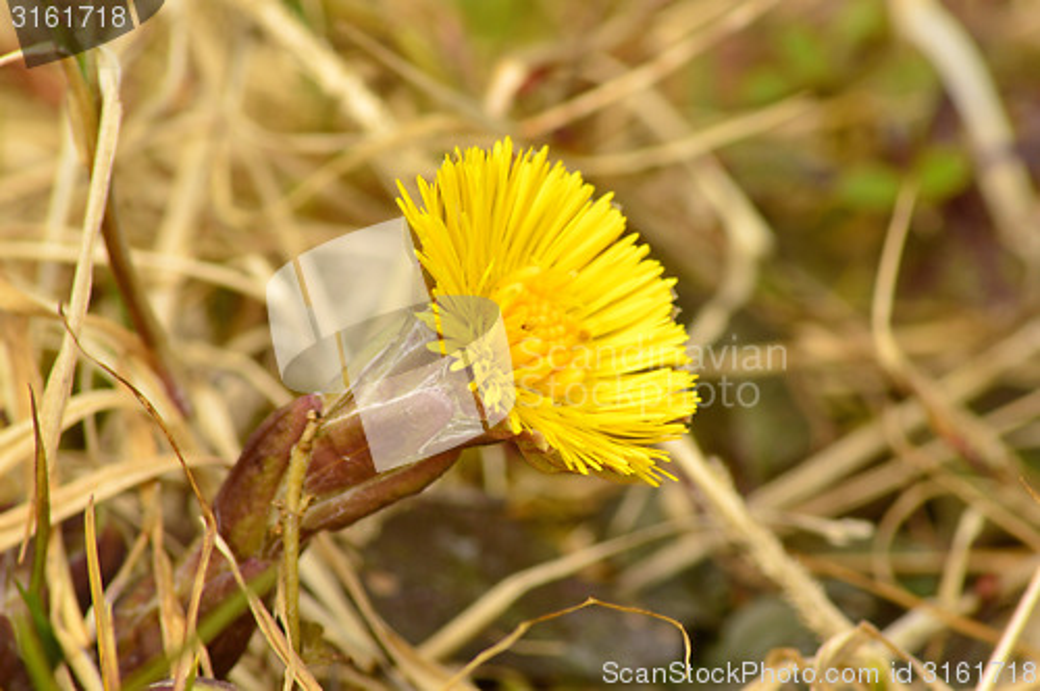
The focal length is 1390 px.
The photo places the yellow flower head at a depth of 0.09 metres.
